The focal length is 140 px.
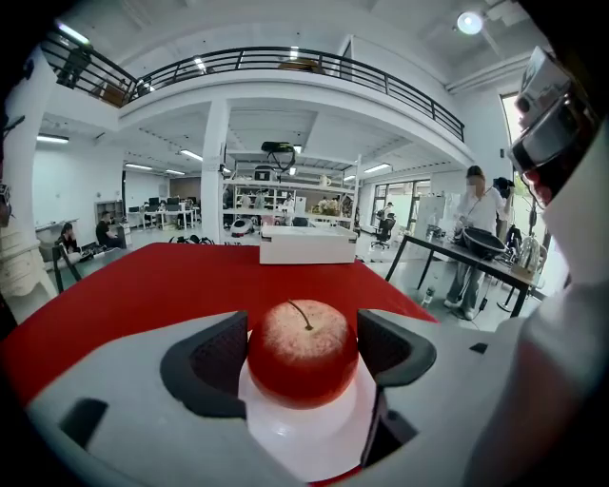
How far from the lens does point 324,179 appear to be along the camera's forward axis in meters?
2.042

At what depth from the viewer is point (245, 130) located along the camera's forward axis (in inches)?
109.49

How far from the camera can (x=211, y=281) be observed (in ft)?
0.813

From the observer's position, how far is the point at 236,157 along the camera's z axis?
1.995 metres

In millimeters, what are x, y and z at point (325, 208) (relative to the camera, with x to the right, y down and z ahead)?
(313, -492, 2105)

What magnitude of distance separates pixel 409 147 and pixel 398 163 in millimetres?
1348

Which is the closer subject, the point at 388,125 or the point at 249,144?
the point at 388,125

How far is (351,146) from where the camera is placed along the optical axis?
336.9 centimetres

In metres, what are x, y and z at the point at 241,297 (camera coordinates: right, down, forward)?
(-0.105, 0.092, 0.218)

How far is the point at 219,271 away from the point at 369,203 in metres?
6.234

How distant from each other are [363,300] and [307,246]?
176 millimetres

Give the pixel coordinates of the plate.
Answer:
(306, 438)

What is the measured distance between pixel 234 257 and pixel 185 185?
7082mm

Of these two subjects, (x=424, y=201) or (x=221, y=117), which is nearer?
(x=221, y=117)

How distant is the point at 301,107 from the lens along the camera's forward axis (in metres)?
1.676

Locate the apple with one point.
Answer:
(302, 345)

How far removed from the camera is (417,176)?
4109 mm

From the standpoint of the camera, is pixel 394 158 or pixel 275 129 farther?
pixel 394 158

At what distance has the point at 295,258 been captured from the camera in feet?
1.149
